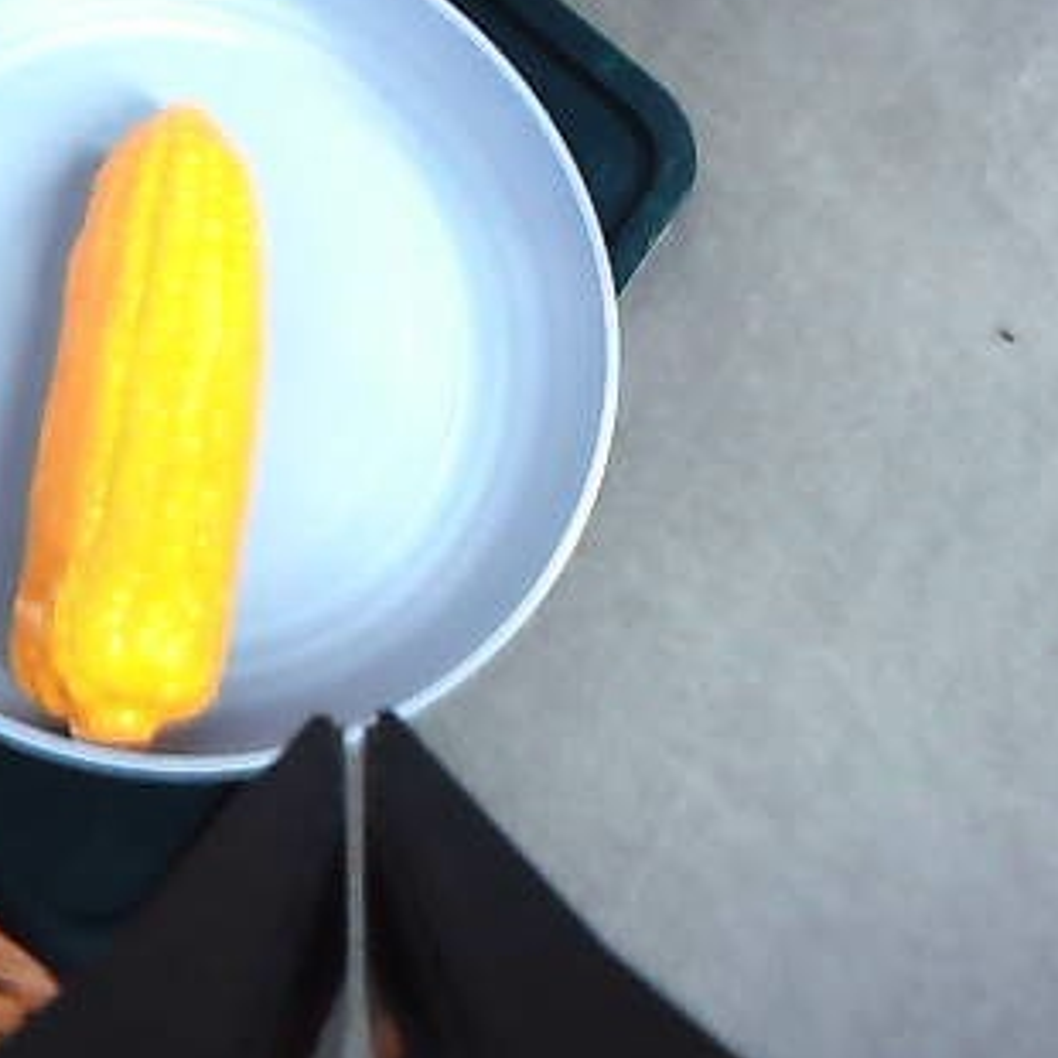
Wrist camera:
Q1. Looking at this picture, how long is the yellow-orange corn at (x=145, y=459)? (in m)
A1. 0.138 m.

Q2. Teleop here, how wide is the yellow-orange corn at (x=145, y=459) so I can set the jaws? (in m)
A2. 0.044 m.

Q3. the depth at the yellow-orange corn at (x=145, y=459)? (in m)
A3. 0.311 m.

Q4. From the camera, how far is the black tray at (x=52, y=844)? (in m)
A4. 0.336 m.

